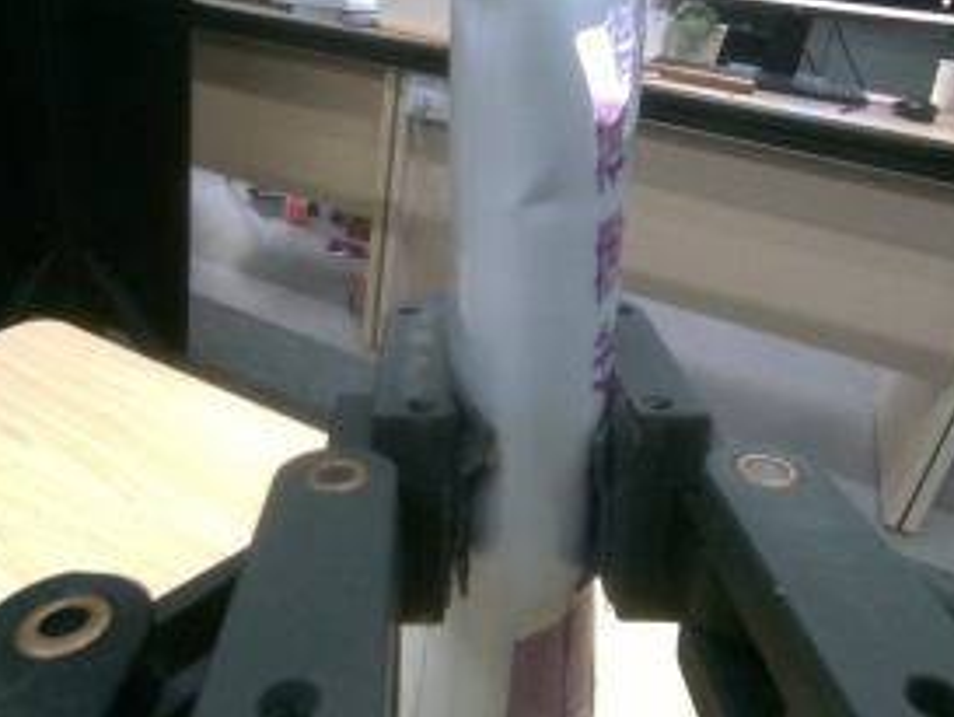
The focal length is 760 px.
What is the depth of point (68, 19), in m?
1.24
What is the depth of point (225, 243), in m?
2.30
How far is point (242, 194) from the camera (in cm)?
269.9
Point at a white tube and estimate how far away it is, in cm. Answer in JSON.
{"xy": [546, 232], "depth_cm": 7.4}
